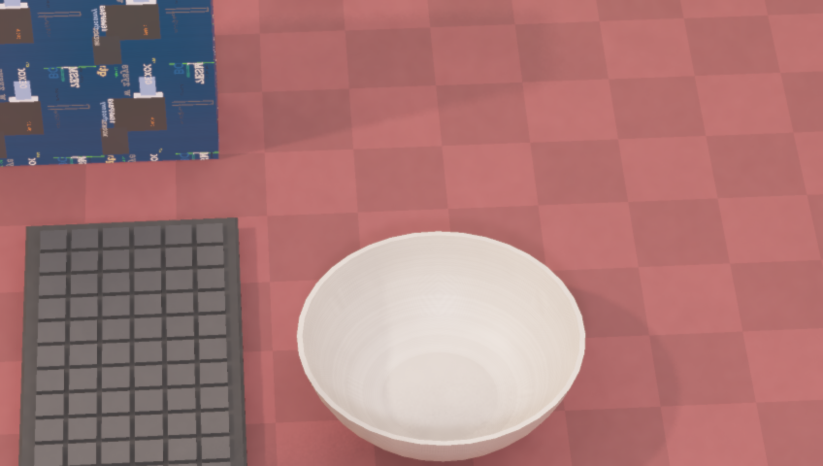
From the lens, the bowl at (441, 344) is about 1.78 metres away.
The spot at pixel (52, 152) sits 1.89 metres from the camera.
The direct distance between the bowl at (441, 344) and the spot at pixel (160, 286) works out to 0.17 metres.
The distance of the spot at pixel (543, 251) from the spot at pixel (33, 10) is about 0.34 metres.
The spot at pixel (319, 288) is at a depth of 1.74 metres.
The actual distance between the spot at pixel (319, 288) and the spot at pixel (52, 152) is close to 0.24 metres.
